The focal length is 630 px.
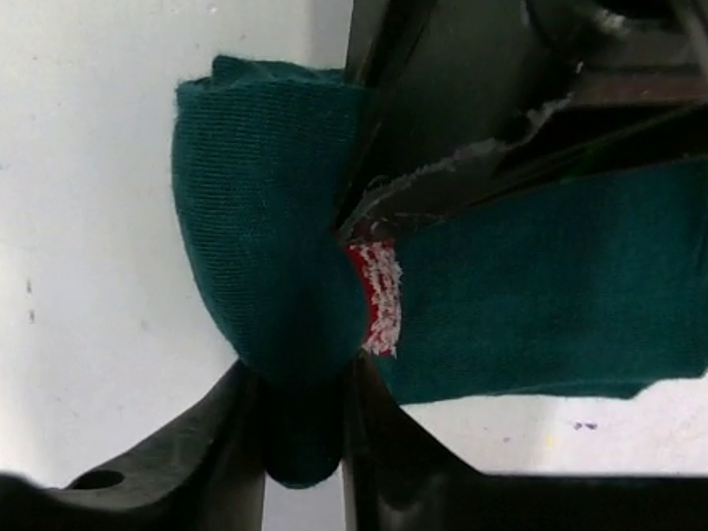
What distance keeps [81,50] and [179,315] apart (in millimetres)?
64

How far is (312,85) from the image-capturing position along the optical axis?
11.2 cm

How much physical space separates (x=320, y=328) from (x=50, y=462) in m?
0.097

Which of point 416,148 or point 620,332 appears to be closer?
point 416,148

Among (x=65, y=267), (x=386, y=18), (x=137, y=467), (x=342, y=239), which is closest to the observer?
(x=137, y=467)

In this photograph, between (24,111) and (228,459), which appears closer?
(228,459)

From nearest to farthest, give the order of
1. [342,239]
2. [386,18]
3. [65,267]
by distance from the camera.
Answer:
[386,18]
[342,239]
[65,267]

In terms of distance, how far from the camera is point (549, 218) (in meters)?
0.147

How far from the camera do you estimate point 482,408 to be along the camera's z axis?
0.172 m

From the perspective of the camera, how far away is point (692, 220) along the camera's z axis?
5.78 inches

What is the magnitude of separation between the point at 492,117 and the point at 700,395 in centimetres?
14.6

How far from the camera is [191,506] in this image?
0.066 metres

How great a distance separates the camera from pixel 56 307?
15.2cm

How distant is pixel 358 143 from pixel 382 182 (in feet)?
0.052

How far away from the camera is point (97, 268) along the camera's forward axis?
0.149m

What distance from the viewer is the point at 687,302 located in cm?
15.3

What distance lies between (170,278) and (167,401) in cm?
3.5

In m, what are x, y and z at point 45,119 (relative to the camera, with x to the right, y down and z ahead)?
(-0.068, -0.032, 0.136)

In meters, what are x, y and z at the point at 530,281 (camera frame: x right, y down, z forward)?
(0.042, 0.004, 0.151)

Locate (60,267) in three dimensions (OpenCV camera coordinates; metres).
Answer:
(-0.070, 0.000, 0.148)

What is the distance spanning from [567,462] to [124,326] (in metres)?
0.128

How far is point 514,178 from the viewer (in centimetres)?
9.8
